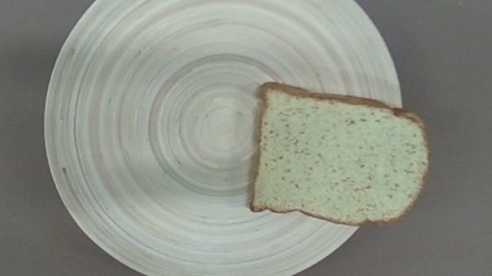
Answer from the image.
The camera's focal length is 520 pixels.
Q: Please compute the straight-line distance between the bread at (x=340, y=169) and the plate at (x=165, y=193).
Options: 16 centimetres | 28 centimetres | 49 centimetres
A: 16 centimetres
Q: Find the true width of the bread at (x=340, y=169).
Options: 6 centimetres | 9 centimetres | 21 centimetres | 14 centimetres
A: 14 centimetres
Q: So how far away from us is the plate at (x=165, y=193) in this picture?
Options: 47 centimetres | 91 centimetres
A: 47 centimetres
